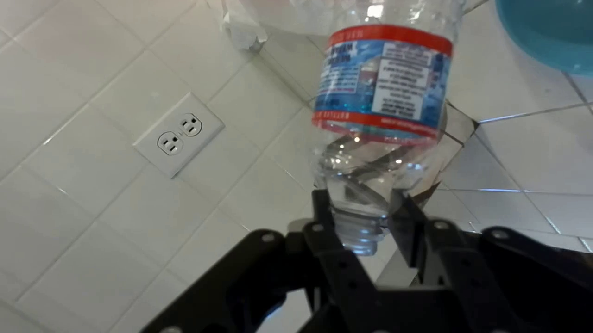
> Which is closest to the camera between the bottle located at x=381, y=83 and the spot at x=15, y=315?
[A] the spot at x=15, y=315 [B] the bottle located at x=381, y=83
B
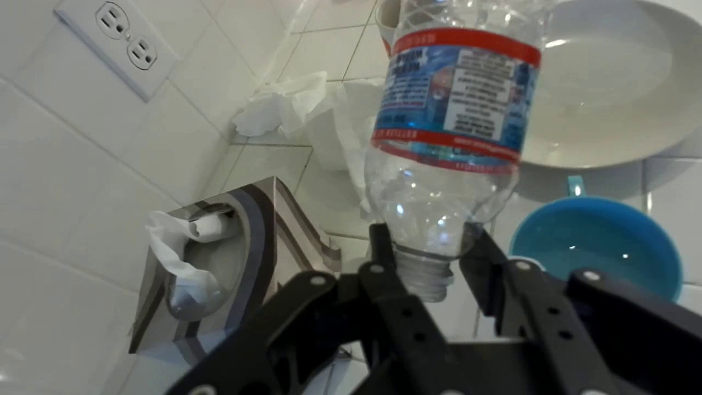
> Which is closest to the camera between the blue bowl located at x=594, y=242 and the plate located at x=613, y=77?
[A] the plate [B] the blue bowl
B
